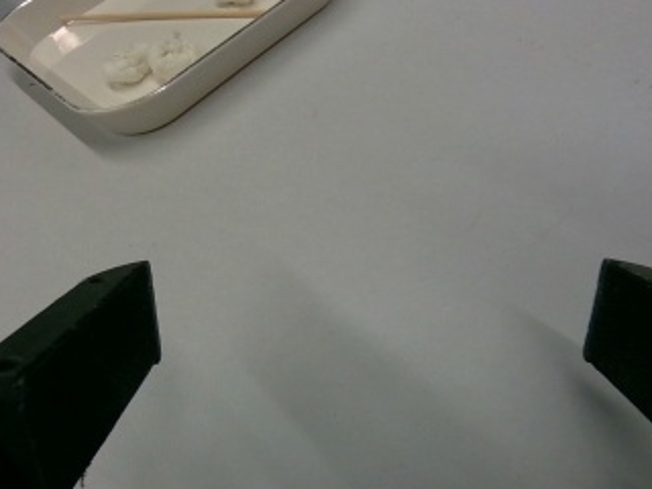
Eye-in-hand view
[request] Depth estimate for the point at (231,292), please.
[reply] That's 13.3 centimeters.
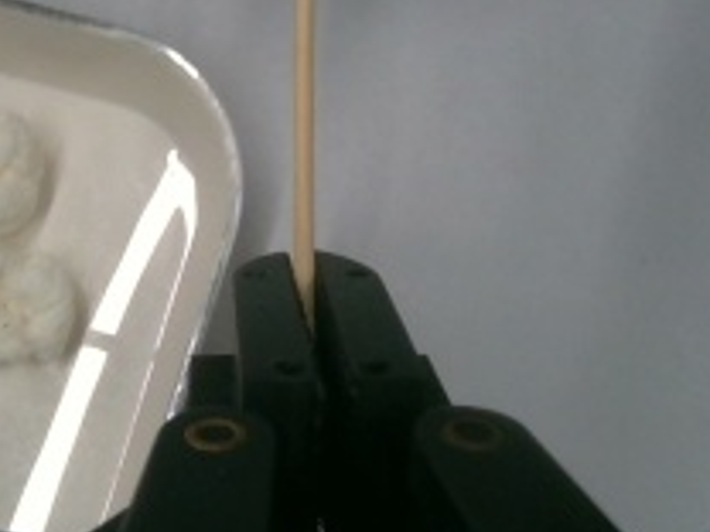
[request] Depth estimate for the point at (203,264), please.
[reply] That's 13.3 centimeters.
